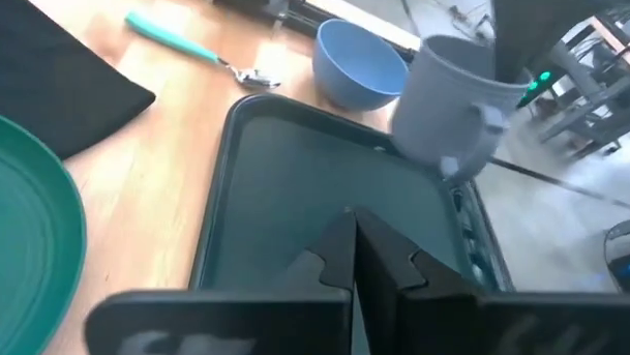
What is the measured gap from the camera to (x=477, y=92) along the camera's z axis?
0.746 ft

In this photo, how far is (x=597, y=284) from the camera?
228.7cm

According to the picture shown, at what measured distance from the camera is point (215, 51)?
443 mm

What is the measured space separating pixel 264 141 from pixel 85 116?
0.568 feet

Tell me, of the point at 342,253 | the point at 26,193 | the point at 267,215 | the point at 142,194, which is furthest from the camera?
the point at 267,215

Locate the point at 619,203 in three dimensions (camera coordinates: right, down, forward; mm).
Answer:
(2964, 252, 3189)

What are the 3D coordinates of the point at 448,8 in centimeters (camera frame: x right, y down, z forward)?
(154.1, -194.3, 379.9)

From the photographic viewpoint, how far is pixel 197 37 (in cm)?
44.0

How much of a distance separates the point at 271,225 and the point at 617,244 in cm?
336.3

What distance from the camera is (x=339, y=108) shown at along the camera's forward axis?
1.617 feet

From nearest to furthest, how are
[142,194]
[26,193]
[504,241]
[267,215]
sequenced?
[26,193] → [142,194] → [267,215] → [504,241]

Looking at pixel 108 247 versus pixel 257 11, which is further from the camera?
pixel 257 11

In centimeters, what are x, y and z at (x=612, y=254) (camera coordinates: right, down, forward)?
(232.5, 59.7, 255.9)

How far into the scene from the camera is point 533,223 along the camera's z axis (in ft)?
7.697

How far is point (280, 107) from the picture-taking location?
41.7 cm

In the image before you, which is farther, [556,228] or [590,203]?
[590,203]

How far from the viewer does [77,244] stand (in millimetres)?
226

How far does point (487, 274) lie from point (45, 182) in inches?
18.09

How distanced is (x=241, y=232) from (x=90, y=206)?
0.124 m

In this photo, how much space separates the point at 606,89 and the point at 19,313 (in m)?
3.729

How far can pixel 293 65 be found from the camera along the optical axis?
499 millimetres

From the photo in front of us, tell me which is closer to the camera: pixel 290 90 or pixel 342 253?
pixel 342 253

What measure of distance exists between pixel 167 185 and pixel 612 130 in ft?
13.086
